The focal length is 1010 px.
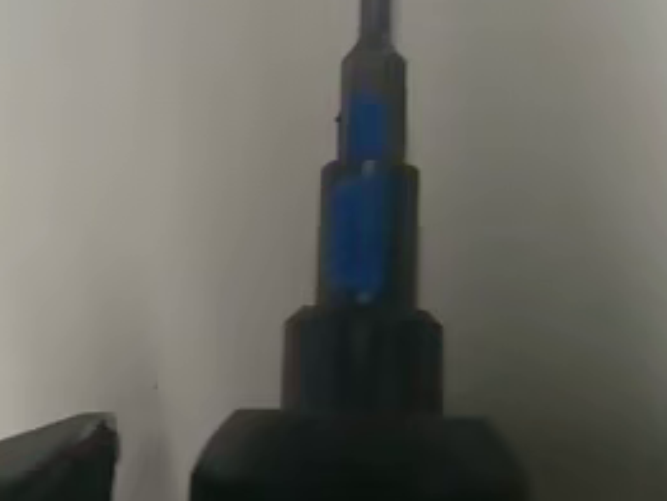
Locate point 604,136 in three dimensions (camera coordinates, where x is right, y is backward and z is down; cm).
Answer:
(3.1, -11.6, -1.3)

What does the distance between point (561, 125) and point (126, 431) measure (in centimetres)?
6.2

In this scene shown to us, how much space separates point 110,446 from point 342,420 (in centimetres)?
3.6

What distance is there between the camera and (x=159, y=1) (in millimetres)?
126

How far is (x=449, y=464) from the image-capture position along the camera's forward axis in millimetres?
84

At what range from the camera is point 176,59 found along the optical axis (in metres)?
0.12

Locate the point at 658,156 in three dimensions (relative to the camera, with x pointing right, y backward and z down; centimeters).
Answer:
(3.7, -11.5, -1.0)

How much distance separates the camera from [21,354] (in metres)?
0.12

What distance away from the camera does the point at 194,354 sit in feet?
0.39

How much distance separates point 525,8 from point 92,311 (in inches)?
2.44

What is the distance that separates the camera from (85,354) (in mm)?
122

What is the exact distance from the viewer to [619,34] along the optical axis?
4.64 inches

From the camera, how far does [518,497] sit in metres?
0.09

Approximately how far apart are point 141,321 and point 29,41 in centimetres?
4.1

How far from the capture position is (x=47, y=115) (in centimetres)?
13.0

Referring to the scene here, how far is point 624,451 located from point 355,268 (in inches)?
1.47

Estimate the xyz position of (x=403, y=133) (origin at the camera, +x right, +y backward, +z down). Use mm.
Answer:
(8, -112, -13)
